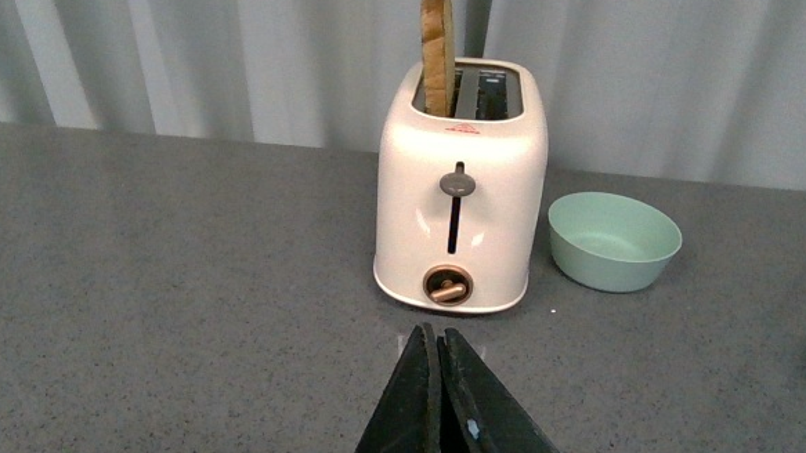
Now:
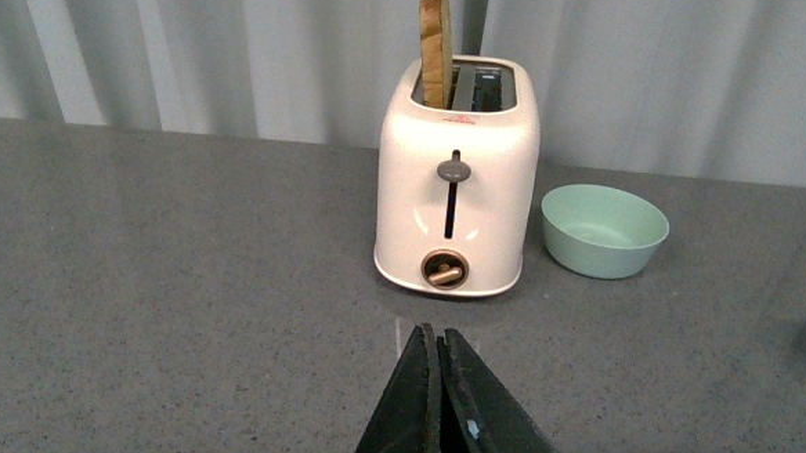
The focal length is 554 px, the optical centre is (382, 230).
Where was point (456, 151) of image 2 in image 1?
[460, 163]
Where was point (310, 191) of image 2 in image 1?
[307, 198]
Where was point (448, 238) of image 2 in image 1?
[451, 253]
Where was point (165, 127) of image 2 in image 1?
[158, 131]
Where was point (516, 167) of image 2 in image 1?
[522, 179]
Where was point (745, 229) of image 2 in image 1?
[759, 238]
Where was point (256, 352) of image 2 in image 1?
[249, 374]
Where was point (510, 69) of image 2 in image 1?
[516, 73]
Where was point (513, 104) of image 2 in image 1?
[519, 111]
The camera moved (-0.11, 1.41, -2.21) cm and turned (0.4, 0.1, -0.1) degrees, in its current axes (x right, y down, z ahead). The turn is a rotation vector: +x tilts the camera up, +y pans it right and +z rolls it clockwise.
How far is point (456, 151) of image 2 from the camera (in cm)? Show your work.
In image 1: (460, 163)
Lens distortion: small
Without the rotation = (460, 163) rotated by (-0.4, -0.1, 0.1) degrees = (459, 167)
Shift in y = 167 - 151 = 16 px
Pixels from centre = 167 - 230 = -63 px
Depth = (focal length × move down - pixels from centre × move ahead) / shift = (554 × 1.41 - (-63) × (-2.21)) / 16 = (781.14 - 139.23) / 16 = 641.91 / 16 = 40.1 cm
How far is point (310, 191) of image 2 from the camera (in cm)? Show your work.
In image 1: (307, 198)
Lens distortion: small
Without the rotation = (307, 198) rotated by (-0.4, -0.1, 0.1) degrees = (306, 202)
Shift in y = 202 - 191 = 11 px
Pixels from centre = 202 - 230 = -28 px
Depth = (focal length × move down - pixels from centre × move ahead) / shift = (554 × 1.41 - (-28) × (-2.21)) / 11 = (781.14 - 61.88) / 11 = 719.26 / 11 = 65.4 cm
